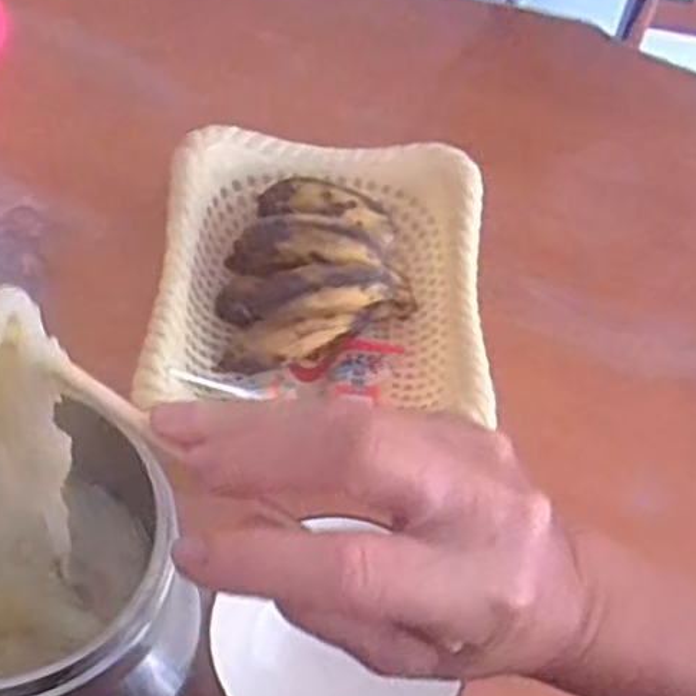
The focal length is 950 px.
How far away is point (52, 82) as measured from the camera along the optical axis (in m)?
0.857

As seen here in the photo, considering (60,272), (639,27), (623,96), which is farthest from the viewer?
(639,27)

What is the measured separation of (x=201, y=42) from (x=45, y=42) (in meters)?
0.152

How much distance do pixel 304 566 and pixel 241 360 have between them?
1.478ft

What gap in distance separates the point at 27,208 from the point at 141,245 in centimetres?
9.3

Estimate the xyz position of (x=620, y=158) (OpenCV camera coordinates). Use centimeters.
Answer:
(24.2, -16.8, 89.3)

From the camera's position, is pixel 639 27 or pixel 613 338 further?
pixel 639 27

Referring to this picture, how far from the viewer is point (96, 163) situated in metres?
0.783

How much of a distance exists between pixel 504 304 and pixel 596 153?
207mm

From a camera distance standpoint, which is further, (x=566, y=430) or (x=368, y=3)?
(x=368, y=3)

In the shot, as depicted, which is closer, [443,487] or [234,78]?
[443,487]

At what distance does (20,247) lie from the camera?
69.4cm

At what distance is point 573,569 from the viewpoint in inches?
11.53

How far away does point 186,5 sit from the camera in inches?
39.66

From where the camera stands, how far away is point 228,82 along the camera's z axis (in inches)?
35.71

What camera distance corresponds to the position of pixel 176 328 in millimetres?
632

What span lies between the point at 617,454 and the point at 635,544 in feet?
0.231

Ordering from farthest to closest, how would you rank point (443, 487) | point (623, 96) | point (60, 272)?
point (623, 96), point (60, 272), point (443, 487)

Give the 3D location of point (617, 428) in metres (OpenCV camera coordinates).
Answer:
(0.196, 0.060, 0.712)

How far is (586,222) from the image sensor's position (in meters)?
0.855

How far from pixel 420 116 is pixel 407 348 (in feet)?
0.994

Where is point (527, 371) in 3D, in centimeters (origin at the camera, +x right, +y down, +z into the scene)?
(13.5, 1.9, 73.5)

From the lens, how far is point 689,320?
0.777 meters
